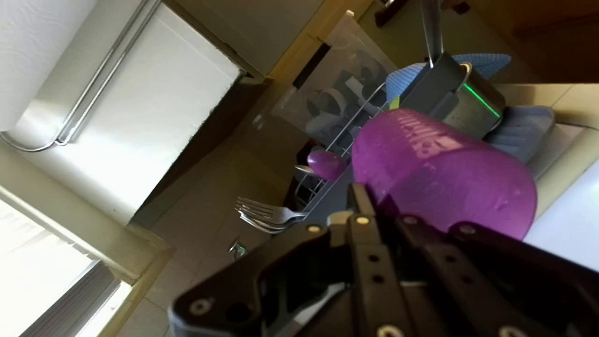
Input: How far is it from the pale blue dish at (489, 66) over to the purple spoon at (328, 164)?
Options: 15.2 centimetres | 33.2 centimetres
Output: 33.2 centimetres
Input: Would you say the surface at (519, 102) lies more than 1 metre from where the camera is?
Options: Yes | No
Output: No
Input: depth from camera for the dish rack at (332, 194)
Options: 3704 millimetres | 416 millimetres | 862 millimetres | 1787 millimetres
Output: 416 millimetres
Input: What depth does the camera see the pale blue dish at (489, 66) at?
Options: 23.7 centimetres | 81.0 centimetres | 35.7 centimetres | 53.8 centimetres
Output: 53.8 centimetres
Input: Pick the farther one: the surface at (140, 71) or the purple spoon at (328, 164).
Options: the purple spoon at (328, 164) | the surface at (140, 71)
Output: the surface at (140, 71)
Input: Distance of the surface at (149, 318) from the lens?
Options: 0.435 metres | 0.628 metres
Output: 0.435 metres
